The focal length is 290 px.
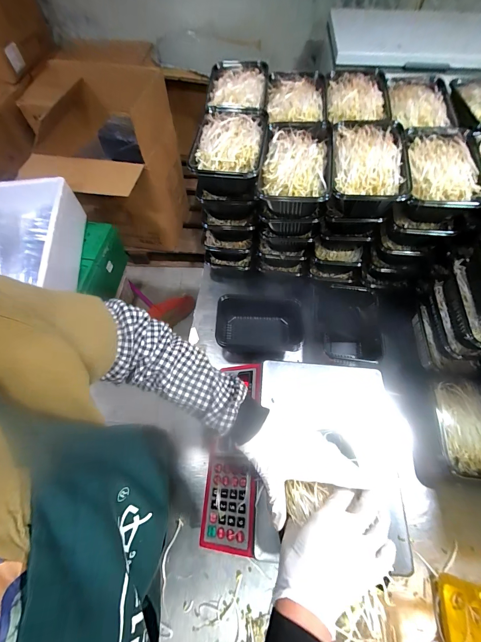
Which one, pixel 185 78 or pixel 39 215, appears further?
pixel 185 78

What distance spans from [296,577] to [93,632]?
0.184 metres

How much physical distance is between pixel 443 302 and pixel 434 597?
511 millimetres

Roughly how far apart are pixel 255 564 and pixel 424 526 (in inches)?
12.12

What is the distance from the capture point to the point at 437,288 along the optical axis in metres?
0.589

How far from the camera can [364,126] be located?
50.5cm

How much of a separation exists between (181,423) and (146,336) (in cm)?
25.6

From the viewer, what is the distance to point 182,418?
545 mm

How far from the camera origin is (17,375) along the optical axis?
19.6 centimetres

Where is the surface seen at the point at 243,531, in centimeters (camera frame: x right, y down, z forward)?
(0.5, 32.2, 43.8)

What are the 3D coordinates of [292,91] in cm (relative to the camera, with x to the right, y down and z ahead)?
(10.2, -45.5, 56.7)

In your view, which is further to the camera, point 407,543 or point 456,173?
point 456,173

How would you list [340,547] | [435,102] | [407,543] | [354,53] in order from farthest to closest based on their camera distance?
[354,53] > [435,102] > [407,543] > [340,547]

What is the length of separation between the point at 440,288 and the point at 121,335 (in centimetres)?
61.1

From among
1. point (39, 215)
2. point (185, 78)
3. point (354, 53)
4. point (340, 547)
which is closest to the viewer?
point (340, 547)

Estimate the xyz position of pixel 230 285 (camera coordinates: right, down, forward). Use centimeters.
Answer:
(-2.6, -9.2, 73.4)

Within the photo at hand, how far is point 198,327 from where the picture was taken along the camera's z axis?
682 mm

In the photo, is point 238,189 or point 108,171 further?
point 108,171

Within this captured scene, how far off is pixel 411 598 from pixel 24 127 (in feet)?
7.701

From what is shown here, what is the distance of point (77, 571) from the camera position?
186 millimetres

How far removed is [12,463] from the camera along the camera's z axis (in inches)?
6.33

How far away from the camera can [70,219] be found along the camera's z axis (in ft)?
3.710

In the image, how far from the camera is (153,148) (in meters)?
1.267
